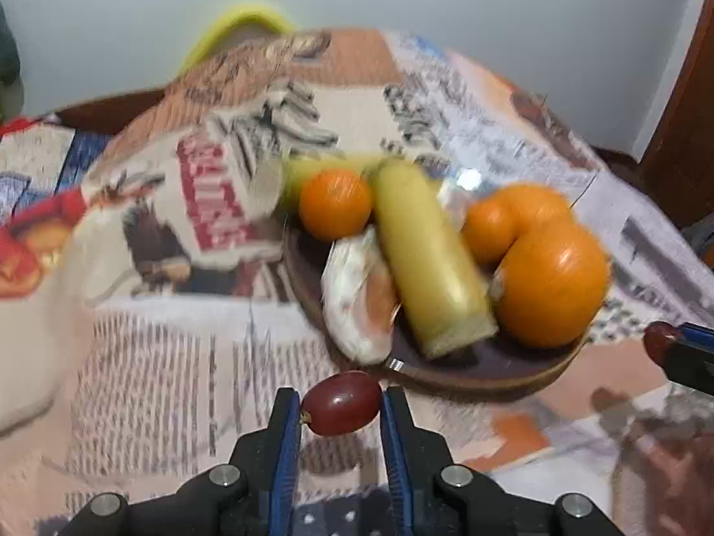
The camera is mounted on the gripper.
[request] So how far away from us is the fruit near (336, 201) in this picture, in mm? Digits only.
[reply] 191
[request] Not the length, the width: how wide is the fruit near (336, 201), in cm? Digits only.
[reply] 3.8
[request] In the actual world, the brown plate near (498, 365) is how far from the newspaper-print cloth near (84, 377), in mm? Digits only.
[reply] 199
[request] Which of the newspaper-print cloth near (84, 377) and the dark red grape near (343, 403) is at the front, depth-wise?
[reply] dark red grape
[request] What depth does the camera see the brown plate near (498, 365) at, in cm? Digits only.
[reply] 18.5
